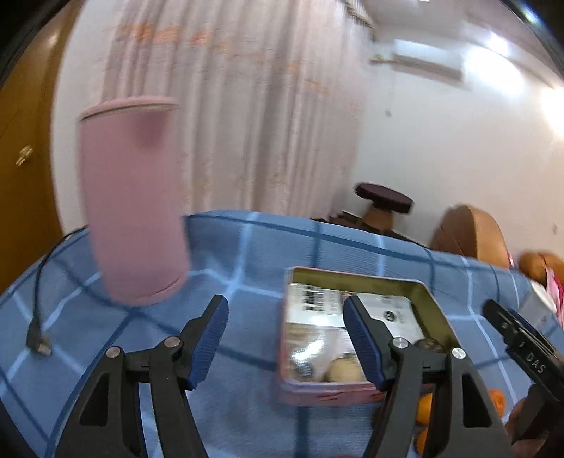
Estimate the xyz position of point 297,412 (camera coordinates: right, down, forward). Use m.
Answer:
(0.011, 0.145, 0.144)

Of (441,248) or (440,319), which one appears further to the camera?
(441,248)

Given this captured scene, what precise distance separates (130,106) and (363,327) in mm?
229

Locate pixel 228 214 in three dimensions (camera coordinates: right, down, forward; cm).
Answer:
(-8.8, -4.5, 33.7)

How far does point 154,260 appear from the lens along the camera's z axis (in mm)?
211

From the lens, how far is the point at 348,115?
184.6 cm

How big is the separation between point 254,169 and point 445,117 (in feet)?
7.034

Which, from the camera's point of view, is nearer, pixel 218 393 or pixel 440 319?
pixel 218 393

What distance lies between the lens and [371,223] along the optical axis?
6.567 feet

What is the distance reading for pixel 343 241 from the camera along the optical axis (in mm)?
322

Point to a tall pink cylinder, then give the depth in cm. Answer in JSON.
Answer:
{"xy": [134, 211], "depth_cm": 17.4}

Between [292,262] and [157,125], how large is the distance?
0.241 meters

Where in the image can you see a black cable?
(37, 338)

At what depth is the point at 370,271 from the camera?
30.5cm

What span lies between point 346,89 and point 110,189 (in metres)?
2.180

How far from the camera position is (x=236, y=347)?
0.195 metres

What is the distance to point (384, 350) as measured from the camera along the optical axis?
0.070 metres

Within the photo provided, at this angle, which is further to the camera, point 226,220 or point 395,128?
point 395,128

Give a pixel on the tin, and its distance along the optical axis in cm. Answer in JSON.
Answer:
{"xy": [353, 279], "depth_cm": 26.5}

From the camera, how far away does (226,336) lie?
0.672 feet
